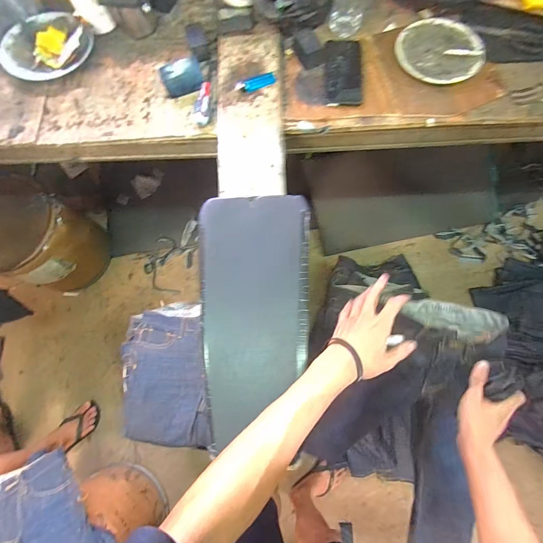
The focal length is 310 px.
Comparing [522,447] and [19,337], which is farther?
[19,337]

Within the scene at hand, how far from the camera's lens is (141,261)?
56.72 inches

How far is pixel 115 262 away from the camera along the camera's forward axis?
144.9 centimetres

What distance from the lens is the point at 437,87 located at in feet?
2.132

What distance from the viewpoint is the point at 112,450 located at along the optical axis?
4.129 feet

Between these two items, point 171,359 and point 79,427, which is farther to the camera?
point 79,427

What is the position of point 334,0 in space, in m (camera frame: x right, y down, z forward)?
(0.139, -0.600, 0.691)

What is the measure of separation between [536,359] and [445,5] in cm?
123.9

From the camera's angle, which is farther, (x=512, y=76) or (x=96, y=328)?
(x=96, y=328)

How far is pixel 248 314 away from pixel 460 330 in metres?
0.499

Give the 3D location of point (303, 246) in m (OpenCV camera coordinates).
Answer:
(0.056, -0.044, 0.546)

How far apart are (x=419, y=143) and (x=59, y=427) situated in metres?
1.587

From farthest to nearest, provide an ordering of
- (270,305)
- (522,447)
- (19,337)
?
(19,337) → (522,447) → (270,305)

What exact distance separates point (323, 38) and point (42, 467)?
1.287m

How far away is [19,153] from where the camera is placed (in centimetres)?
70.0

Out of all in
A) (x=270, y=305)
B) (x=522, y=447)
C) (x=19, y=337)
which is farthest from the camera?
(x=19, y=337)

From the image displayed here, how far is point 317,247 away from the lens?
141.8 cm

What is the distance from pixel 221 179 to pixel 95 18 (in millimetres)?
479

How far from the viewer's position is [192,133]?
0.641 metres

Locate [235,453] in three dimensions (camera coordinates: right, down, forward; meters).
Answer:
(-0.041, 0.204, 0.352)

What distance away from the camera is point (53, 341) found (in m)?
1.392

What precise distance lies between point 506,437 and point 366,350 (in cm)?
119.9

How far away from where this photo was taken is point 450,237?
4.725 feet
